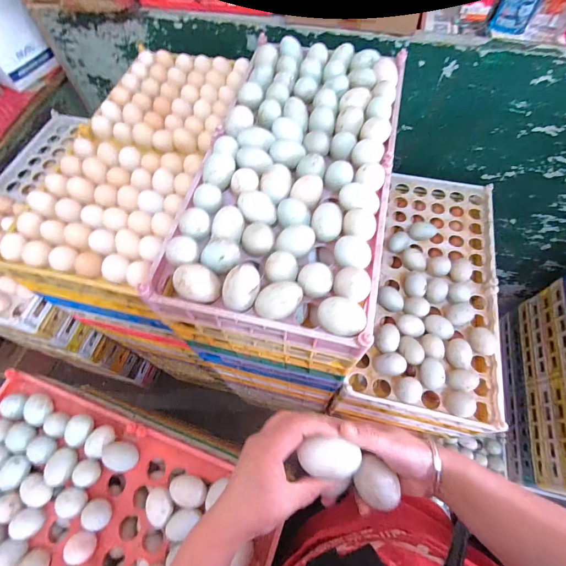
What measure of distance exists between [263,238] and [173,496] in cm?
45.4

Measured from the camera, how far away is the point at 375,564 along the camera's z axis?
0.930ft

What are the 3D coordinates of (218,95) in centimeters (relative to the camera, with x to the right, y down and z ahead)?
(-13.1, -37.8, 65.7)

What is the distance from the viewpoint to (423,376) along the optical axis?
629mm

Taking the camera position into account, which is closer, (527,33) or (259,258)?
(259,258)

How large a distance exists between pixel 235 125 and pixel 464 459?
545 mm

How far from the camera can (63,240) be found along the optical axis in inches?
20.36

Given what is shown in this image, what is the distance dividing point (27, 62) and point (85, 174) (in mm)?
590

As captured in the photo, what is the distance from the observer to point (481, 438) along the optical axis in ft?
3.412

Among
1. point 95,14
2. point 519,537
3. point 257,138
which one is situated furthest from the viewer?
point 95,14

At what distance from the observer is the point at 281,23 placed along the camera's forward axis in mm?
676

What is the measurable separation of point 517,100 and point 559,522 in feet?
2.411

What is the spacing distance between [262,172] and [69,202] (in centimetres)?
33.9

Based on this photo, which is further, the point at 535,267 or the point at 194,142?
the point at 535,267

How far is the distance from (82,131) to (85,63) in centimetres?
41.7

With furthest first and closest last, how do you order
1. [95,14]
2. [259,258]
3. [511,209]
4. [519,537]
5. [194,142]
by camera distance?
[511,209] > [95,14] > [194,142] > [259,258] > [519,537]

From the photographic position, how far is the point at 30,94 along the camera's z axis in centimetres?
90.5

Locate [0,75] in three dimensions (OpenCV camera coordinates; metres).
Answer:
(-0.732, -0.539, 0.845)

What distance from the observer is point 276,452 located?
29.8 cm

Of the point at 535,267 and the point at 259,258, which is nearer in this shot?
the point at 259,258

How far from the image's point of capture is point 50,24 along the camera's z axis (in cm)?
79.7

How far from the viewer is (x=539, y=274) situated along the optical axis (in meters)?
1.054

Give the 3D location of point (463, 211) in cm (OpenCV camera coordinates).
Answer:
(45.2, -17.9, 81.4)
